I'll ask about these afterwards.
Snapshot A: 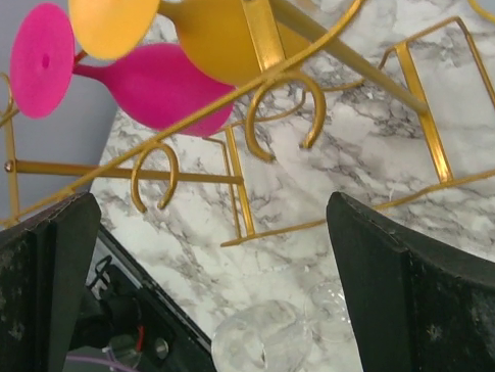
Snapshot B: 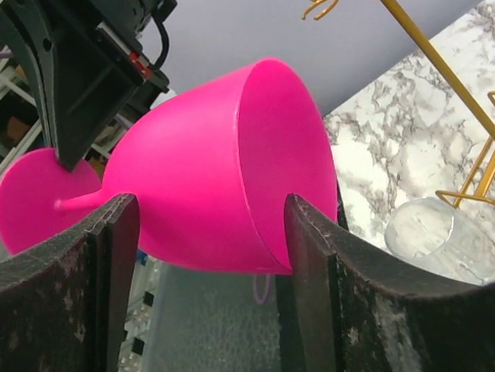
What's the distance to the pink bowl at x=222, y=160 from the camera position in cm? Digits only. 14.5
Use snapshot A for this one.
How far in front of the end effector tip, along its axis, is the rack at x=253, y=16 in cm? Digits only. 6.5
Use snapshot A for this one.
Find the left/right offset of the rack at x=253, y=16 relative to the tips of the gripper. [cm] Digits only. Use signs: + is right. 1.8
